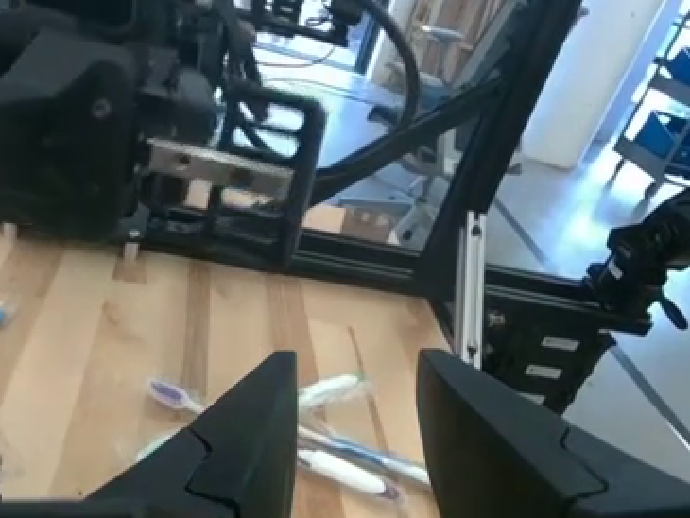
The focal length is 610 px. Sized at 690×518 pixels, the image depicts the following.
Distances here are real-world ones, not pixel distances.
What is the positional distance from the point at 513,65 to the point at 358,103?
338.1 centimetres

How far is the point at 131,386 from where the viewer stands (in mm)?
422

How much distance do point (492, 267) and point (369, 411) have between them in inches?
12.06

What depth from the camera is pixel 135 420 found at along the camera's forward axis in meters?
0.40

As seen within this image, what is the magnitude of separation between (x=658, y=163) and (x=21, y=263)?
4354 millimetres

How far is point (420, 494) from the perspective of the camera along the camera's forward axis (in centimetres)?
42.0

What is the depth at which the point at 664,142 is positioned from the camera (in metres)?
4.10

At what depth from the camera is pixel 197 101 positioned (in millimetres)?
195

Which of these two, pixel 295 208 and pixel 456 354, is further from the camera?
pixel 456 354

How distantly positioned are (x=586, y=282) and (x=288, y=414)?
0.74 meters

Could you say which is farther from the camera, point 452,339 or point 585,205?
point 585,205

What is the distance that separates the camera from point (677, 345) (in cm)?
275.5

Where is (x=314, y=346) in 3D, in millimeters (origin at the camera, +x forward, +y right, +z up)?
(527, -27, -76)

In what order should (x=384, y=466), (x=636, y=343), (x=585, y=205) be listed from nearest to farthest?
(x=384, y=466) < (x=636, y=343) < (x=585, y=205)

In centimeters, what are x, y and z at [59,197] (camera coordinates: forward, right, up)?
(17.6, -8.4, 1.8)

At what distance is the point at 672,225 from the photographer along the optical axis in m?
0.66

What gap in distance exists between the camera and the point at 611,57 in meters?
3.93

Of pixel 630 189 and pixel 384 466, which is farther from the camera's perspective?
pixel 630 189

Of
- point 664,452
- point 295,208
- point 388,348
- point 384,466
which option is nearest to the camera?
point 295,208

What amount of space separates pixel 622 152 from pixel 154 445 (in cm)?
441.7

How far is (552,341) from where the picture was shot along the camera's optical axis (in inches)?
27.92

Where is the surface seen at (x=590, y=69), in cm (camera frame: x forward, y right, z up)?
(395.6, 154.1, 119.6)

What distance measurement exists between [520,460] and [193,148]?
153mm
